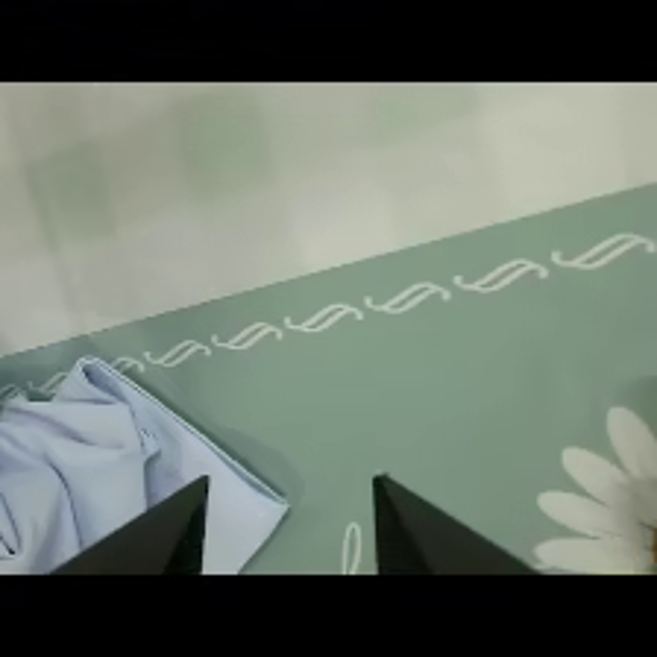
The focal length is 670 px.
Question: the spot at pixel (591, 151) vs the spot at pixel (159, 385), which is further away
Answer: the spot at pixel (159, 385)

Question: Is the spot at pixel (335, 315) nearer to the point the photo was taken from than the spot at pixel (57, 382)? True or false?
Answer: true

